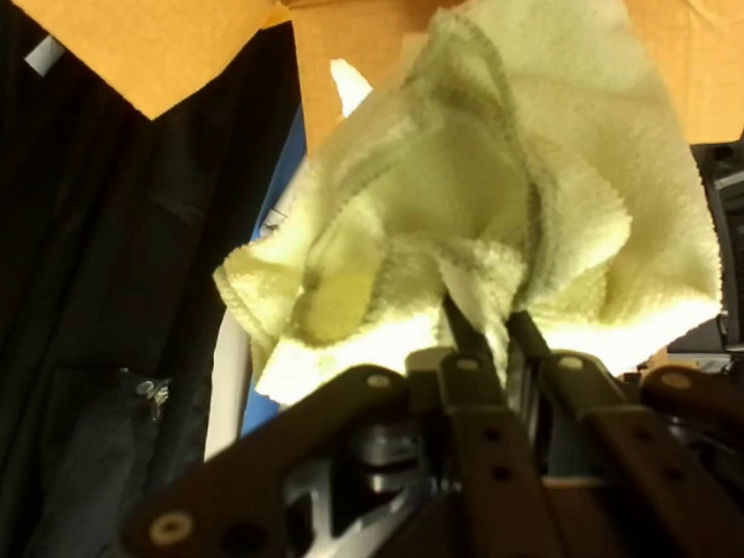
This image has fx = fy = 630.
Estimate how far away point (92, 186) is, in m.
0.630
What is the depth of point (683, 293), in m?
0.152
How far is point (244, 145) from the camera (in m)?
0.803
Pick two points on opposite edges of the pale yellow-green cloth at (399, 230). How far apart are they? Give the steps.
Physical span ≈ 13.5 cm
Endpoints: (225, 302), (675, 118)
Span in pixels = sqrt((675 - 225)^2 + (302 - 118)^2) = 486 px
